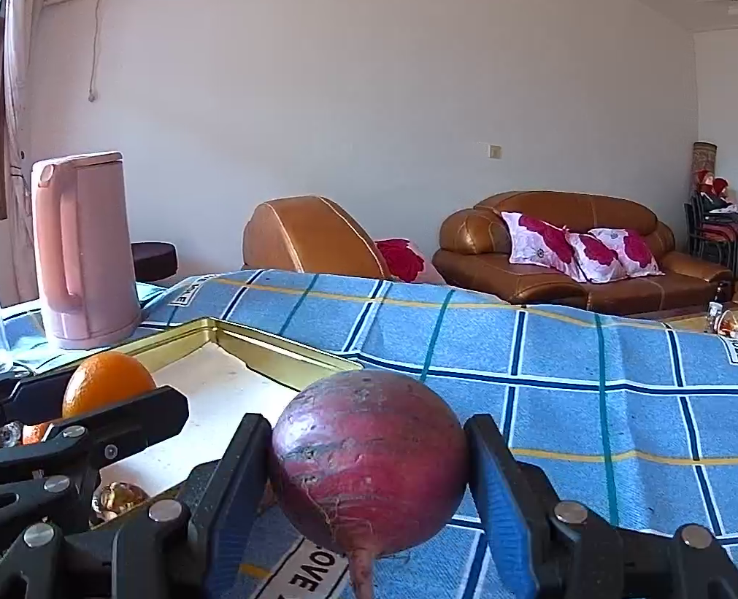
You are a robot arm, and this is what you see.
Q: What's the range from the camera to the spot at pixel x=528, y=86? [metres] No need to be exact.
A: I'd estimate 2.72 m.
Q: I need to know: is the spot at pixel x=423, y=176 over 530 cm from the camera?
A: Nope.
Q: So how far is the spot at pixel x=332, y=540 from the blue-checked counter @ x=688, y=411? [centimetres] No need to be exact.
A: That's roughly 33 cm.
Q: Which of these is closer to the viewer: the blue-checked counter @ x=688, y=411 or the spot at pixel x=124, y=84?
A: Closer: the blue-checked counter @ x=688, y=411
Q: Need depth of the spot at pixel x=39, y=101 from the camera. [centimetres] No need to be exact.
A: Somewhere near 187 cm.
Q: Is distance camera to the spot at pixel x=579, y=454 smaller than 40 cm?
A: Yep.
